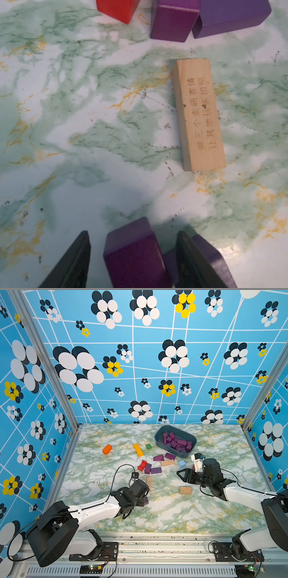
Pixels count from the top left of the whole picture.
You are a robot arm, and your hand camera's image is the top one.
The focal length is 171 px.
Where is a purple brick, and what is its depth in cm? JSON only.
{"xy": [135, 262], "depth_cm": 9.0}
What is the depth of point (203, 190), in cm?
12.8
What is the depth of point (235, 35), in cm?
14.7
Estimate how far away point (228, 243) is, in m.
0.124
